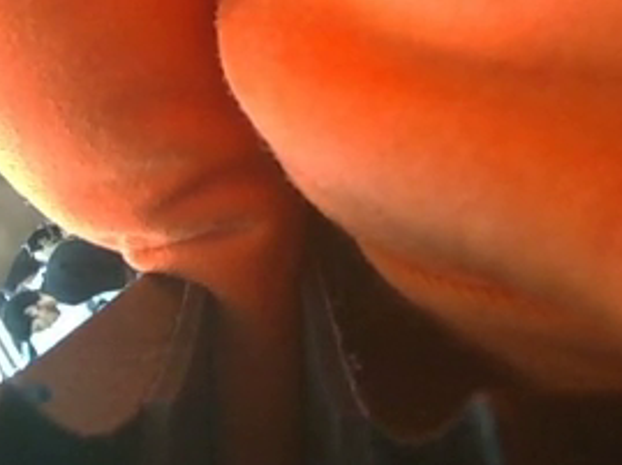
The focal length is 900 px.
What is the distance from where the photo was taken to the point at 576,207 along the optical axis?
8.3 cm

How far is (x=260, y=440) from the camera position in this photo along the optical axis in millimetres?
112

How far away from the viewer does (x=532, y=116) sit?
0.085m

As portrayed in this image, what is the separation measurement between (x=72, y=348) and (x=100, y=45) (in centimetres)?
3.8

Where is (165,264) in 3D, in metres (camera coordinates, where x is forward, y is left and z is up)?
(0.113, 0.019, -0.004)

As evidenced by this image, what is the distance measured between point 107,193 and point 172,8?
0.98 inches

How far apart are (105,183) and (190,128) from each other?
0.013 metres

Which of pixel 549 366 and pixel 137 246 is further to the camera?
pixel 137 246

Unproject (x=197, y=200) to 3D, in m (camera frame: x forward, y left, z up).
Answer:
(0.112, 0.014, 0.004)

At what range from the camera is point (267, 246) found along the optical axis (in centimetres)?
11.3

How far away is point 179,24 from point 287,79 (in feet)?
0.068

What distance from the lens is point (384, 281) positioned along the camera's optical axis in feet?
0.351

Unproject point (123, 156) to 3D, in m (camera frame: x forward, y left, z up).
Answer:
(0.109, 0.023, 0.010)

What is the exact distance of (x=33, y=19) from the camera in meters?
0.103

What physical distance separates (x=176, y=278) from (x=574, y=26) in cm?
5.5

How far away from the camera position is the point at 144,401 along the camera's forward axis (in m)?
0.072

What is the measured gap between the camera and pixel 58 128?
0.353 ft

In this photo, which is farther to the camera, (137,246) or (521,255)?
(137,246)

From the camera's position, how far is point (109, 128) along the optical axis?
107 mm
